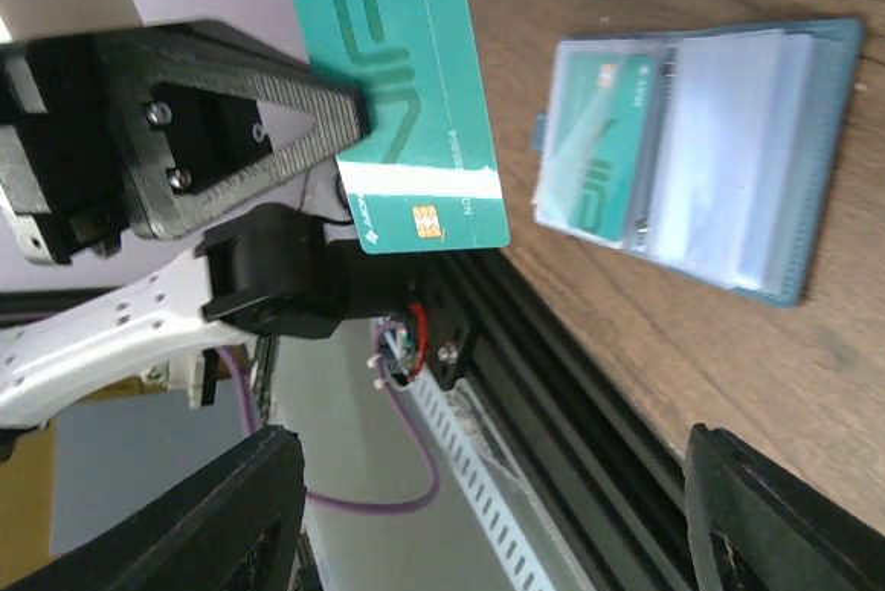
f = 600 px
When the teal card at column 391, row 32 is the comparison point, does the card holder at column 690, row 141 sit farther from the camera or closer to it?
Farther.

If the card holder at column 690, row 141 were picked up and set down at the teal card, which way would it have moved across the image: left or right?
Left.

if the fingers only open to 18 centimeters, is the card holder at column 690, row 141 too wide for them?
No.

